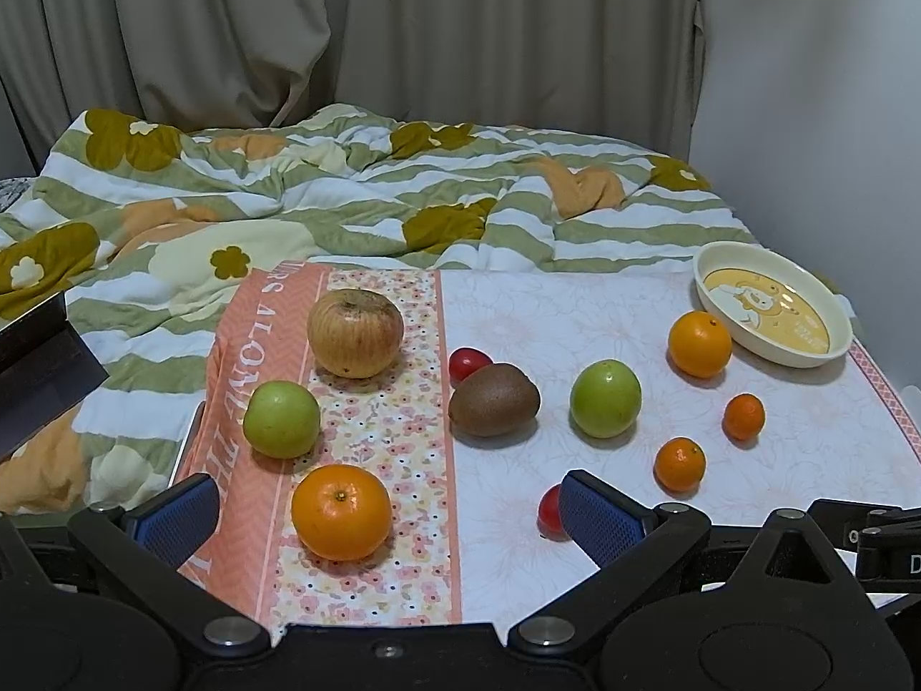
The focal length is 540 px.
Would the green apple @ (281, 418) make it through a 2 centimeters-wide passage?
No
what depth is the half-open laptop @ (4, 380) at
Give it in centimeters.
Depth: 68.9 centimeters.
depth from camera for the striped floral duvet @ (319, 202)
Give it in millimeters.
It's about 1019 millimeters away.
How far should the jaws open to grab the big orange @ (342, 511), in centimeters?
5.7 centimeters wide.
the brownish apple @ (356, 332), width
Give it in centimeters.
That'd be about 7.1 centimeters.
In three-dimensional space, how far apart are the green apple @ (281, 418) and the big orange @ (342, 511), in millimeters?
80 millimeters or so.
